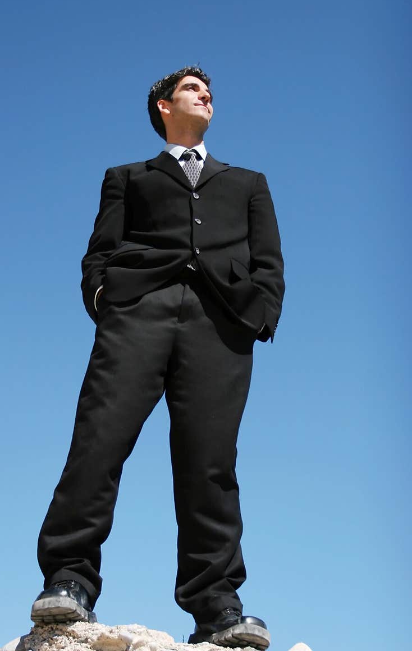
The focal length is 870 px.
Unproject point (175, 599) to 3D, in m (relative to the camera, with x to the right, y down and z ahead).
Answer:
(-0.14, 1.27, 3.99)

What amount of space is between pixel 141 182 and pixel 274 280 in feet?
2.92

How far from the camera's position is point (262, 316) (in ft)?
14.4

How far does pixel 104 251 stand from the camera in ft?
15.0

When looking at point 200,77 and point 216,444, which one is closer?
point 216,444

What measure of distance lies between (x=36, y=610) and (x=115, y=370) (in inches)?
44.6

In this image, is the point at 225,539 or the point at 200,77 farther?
the point at 200,77

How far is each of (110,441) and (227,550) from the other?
74 cm

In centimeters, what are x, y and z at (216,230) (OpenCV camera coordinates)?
(6, -49, 448)

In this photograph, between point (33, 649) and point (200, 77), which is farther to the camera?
point (200, 77)

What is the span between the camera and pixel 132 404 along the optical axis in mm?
4074

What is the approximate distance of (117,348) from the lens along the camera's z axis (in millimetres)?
4150

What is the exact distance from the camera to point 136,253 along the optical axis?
434 centimetres

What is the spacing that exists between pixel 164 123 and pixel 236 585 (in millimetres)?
2597

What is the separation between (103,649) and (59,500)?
67 cm

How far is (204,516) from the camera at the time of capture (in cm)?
405

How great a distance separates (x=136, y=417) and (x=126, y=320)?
0.48m

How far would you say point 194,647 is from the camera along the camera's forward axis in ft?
12.3

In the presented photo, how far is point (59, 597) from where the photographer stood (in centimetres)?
361

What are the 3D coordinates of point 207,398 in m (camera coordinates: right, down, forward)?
(0.01, 0.35, 4.20)

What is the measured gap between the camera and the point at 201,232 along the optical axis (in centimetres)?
441
